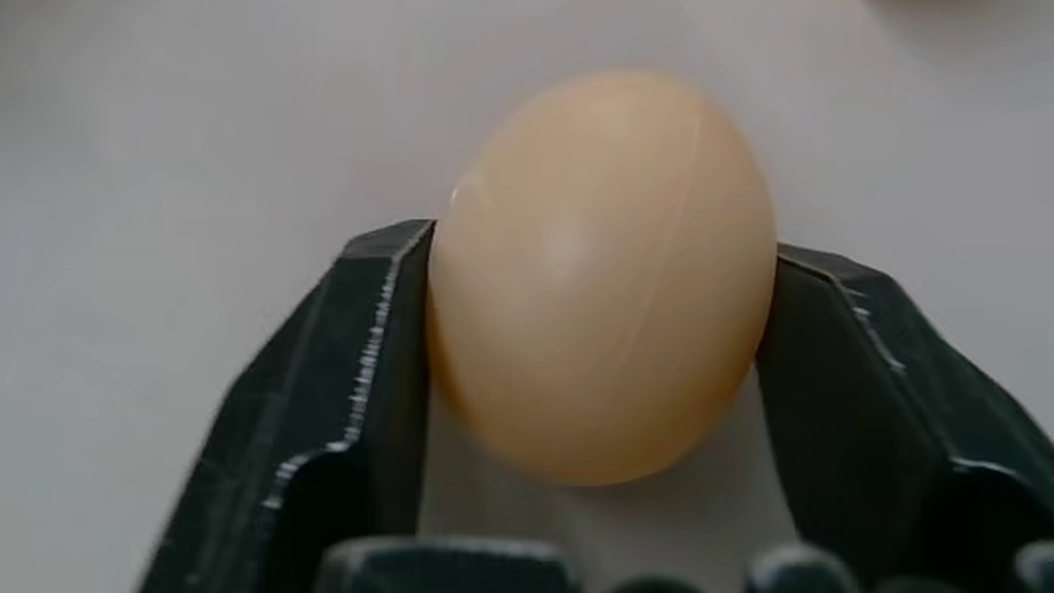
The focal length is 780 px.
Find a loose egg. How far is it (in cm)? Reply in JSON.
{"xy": [600, 273], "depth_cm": 7.5}
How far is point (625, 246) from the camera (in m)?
0.076
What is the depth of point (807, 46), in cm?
12.5
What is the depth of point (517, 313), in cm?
7.7
